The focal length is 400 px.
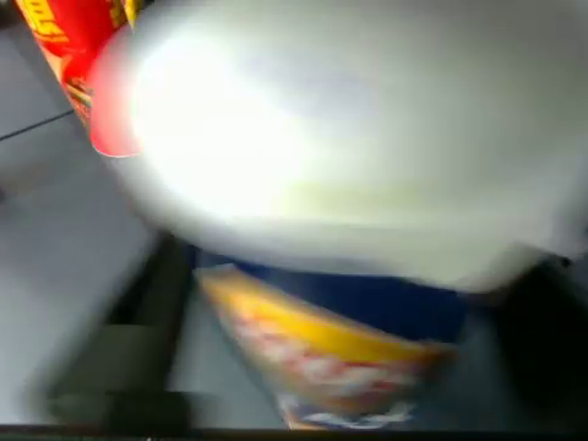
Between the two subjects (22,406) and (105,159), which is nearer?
(22,406)

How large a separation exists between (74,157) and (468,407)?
0.361 metres

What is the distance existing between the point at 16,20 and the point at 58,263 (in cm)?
45.6

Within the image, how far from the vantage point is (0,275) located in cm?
28.1

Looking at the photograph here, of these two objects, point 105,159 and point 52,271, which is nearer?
point 52,271

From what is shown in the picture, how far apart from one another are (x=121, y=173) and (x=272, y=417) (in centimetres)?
23.9

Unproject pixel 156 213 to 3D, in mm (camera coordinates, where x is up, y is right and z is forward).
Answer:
(5, -106, 312)

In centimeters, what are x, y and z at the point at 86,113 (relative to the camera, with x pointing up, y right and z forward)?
(8.4, -16.3, 31.9)

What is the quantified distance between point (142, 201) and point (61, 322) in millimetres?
108

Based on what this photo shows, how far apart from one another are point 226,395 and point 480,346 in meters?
0.153

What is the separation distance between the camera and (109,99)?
0.309 metres

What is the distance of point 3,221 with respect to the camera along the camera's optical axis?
314 millimetres

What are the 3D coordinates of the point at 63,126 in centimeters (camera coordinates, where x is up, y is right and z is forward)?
(9.0, -22.2, 39.0)

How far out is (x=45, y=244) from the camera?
29.9cm

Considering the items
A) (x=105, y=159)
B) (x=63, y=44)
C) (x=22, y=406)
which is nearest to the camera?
(x=22, y=406)

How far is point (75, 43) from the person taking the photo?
27.6 cm

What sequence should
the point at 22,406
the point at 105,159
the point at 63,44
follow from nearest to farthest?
1. the point at 22,406
2. the point at 63,44
3. the point at 105,159

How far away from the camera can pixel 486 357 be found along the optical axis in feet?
0.775

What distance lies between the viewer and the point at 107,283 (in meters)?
0.275

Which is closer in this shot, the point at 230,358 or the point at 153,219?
the point at 230,358

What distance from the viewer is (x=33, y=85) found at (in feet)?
1.468

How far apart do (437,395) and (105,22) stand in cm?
31.8

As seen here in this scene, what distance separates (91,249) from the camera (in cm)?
29.5
